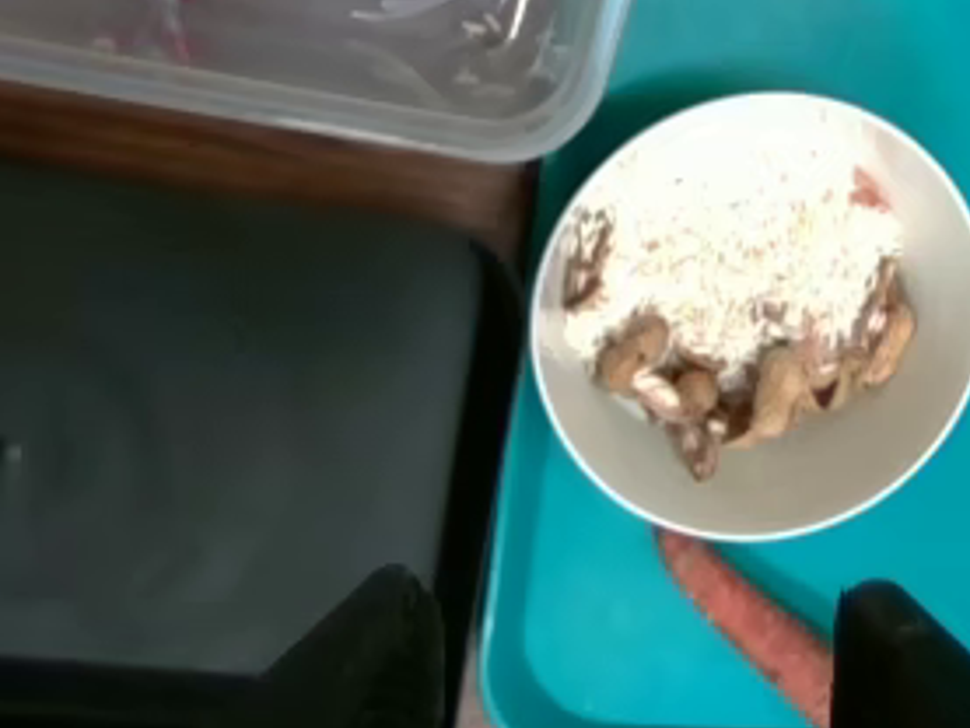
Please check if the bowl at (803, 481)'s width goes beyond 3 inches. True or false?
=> True.
